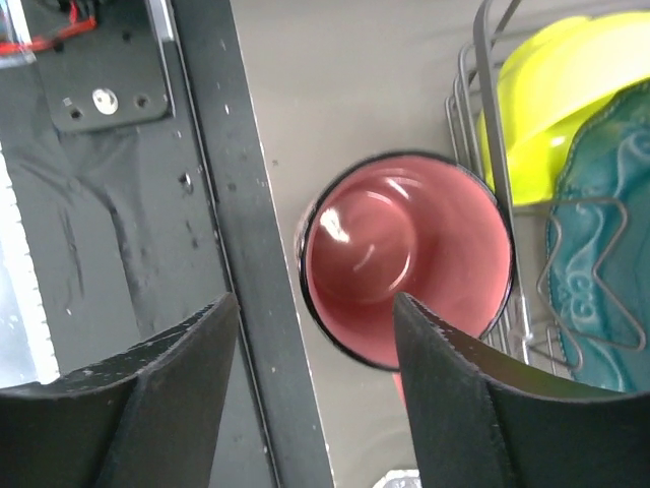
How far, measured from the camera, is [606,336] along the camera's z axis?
0.222 metres

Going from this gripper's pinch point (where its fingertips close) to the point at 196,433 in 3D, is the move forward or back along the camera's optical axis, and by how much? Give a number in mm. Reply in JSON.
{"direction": "back", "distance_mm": 49}

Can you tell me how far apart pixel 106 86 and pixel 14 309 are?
0.150 m

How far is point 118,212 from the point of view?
0.249 m

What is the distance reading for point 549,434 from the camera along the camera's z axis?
0.051m

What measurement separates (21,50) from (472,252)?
0.922 feet

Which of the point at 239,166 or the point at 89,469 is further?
the point at 239,166

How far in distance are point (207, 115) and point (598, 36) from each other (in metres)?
0.220

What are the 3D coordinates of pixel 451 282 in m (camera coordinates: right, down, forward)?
(0.061, 0.017, 0.190)

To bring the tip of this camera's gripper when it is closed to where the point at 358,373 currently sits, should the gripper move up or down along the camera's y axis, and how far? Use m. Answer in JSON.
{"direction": "down", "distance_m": 0.067}

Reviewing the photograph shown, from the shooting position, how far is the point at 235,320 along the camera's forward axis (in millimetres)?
145

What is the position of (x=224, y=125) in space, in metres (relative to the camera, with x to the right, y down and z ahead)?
(-0.068, -0.083, 0.270)

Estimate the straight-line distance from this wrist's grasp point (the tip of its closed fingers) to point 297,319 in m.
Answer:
0.130

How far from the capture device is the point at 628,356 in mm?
209

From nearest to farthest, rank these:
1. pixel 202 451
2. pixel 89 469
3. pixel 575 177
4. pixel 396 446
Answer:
pixel 89 469, pixel 202 451, pixel 575 177, pixel 396 446

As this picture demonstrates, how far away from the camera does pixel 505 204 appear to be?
0.517ft

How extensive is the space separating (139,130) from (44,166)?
61mm

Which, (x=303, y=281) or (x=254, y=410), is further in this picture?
(x=254, y=410)

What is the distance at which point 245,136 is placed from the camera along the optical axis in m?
0.269

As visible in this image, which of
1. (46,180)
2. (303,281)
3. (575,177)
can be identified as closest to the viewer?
(303,281)

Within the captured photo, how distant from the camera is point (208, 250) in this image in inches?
10.27

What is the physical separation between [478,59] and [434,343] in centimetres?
12.5

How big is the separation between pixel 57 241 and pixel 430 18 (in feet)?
0.921

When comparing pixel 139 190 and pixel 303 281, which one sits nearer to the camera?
pixel 303 281

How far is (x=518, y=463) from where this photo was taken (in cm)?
6.1

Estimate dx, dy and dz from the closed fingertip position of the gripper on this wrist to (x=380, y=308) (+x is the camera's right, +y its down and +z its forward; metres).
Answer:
(0.039, 0.018, 0.102)

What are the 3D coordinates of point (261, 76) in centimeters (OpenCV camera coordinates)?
(-4.1, -11.1, 25.7)
